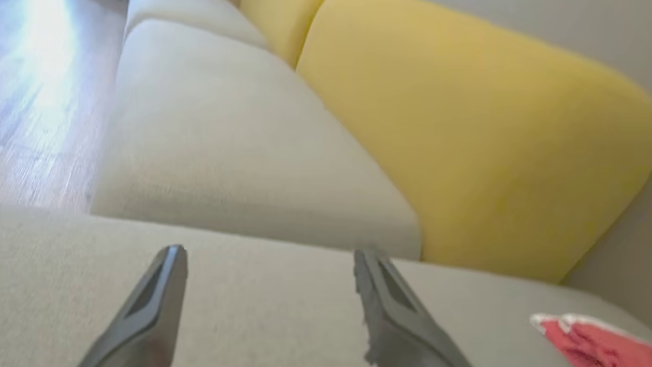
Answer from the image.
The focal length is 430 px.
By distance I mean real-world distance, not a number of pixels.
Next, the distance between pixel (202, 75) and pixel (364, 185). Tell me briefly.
Looks like 19.0 in.
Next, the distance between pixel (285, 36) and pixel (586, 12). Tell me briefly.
Looks like 41.8 in.
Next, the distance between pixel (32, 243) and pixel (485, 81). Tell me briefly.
Looks like 30.2 in.
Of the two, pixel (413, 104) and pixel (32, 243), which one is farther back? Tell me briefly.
pixel (413, 104)
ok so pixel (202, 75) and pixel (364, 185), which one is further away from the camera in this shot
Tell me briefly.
Farther: pixel (202, 75)
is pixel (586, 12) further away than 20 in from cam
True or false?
True.
